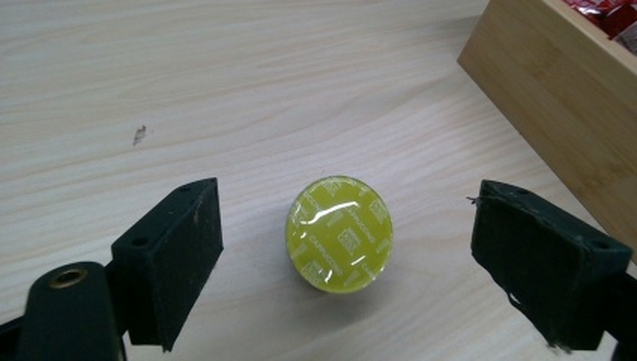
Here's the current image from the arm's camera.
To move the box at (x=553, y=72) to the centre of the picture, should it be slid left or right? Left.
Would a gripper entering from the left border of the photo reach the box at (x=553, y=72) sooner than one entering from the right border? No.
